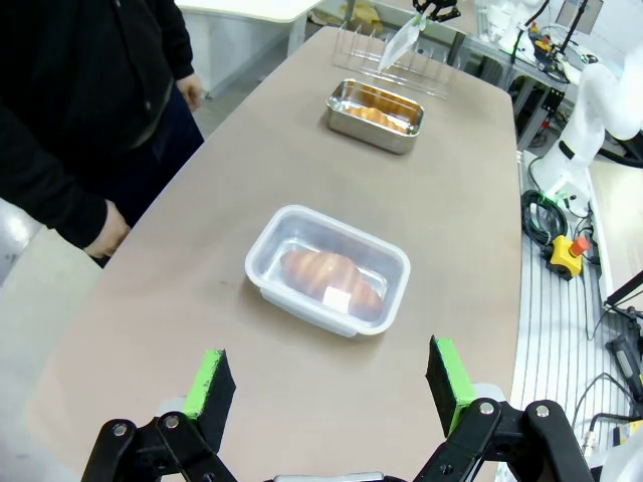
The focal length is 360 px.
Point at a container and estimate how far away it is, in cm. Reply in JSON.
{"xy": [340, 306], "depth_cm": 45.0}
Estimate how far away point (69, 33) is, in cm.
31.8
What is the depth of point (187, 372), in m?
0.401
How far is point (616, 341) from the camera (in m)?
0.631
